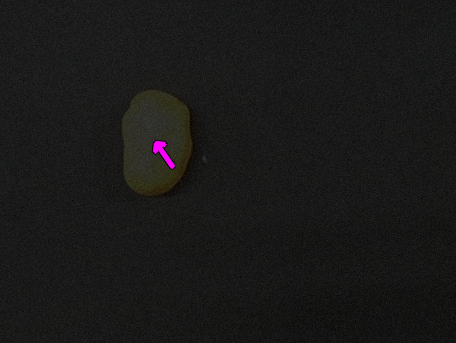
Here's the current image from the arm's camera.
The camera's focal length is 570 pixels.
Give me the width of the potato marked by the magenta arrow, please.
approximately 2.4 inches
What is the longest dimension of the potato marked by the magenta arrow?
approximately 3.6 inches
